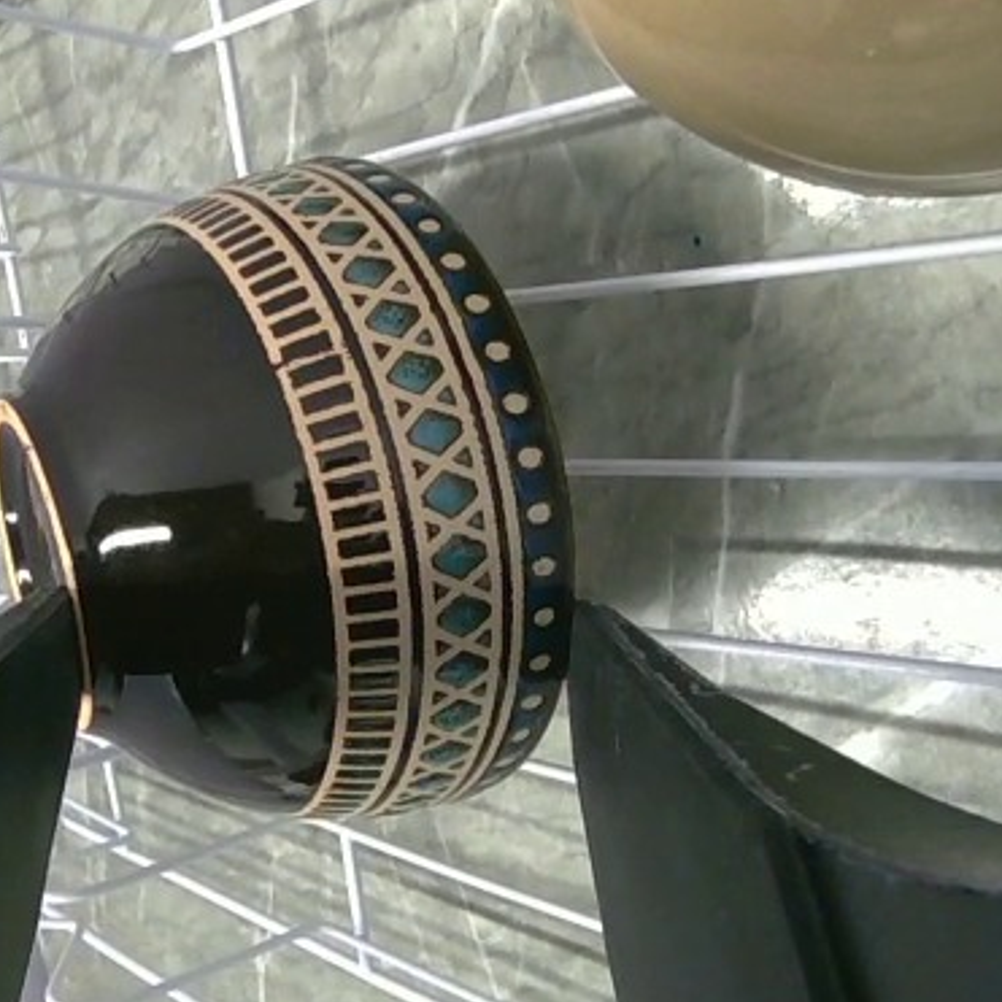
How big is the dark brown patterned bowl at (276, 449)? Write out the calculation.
Physical span ~ 9.4 cm
Edge pixels: (226, 189), (340, 816)
Apparent span = sqrt((340 - 226)**2 + (816 - 189)**2) = 637 px
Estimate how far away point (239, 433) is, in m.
0.137
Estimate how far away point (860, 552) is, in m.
0.178
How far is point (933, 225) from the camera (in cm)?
15.8
